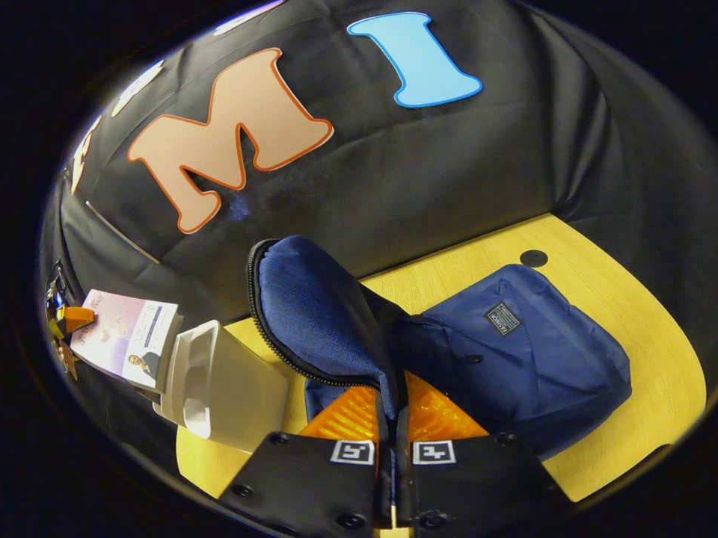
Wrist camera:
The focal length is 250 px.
The white bookshelf at pixel (226, 381) has a depth from the camera of 27.0 cm.
The spot at pixel (337, 131) has a depth from the camera of 31.2 cm.
The spot at pixel (502, 122) has a depth from the camera of 27.4 cm.
The spot at pixel (211, 264) has a depth from the camera of 50.0 cm.
The spot at pixel (371, 282) has a depth from the camera of 51.8 cm.
The spot at pixel (538, 161) has a depth from the camera of 30.9 cm.
In this photo, of the spot at pixel (285, 406) and the spot at pixel (358, 425), the one closer to the camera is the spot at pixel (358, 425).
